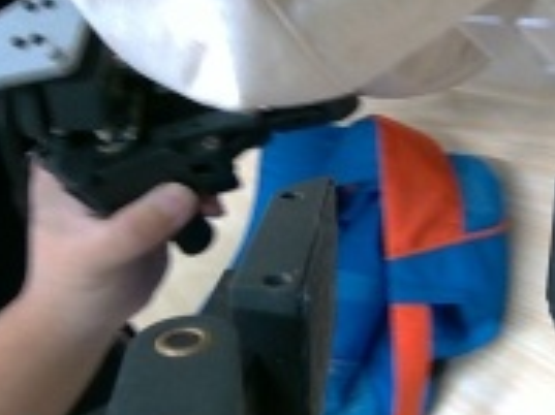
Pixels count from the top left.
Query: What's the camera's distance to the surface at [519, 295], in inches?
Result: 10.9 inches.
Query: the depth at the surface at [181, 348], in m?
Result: 0.070 metres.
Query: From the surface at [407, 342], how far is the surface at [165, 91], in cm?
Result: 15.5 centimetres.
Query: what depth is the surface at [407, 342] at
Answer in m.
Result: 0.269 metres.
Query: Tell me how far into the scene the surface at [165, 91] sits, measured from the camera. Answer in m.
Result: 0.315 metres.
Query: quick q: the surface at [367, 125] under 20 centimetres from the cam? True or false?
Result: False.
